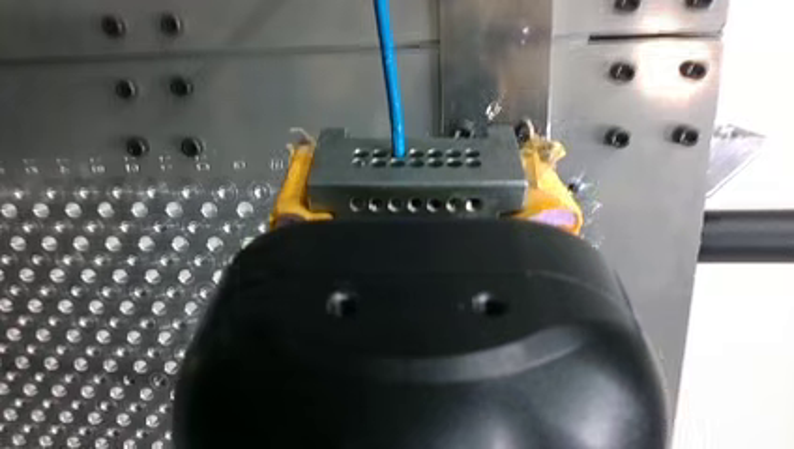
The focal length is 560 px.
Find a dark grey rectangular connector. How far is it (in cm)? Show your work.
Pixel: (459, 176)
Edges: (311, 174), (523, 171)
Size in pixels = √((523 - 311)² + (174 - 171)²) = 212 px
Actual size ≈ 4.7 cm
Distance = focal length × actual size / size in pixels = 560 × 4.7 / 212 = 12.4 cm
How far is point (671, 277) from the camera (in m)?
0.288
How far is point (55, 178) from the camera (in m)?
0.312
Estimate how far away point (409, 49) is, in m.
0.267
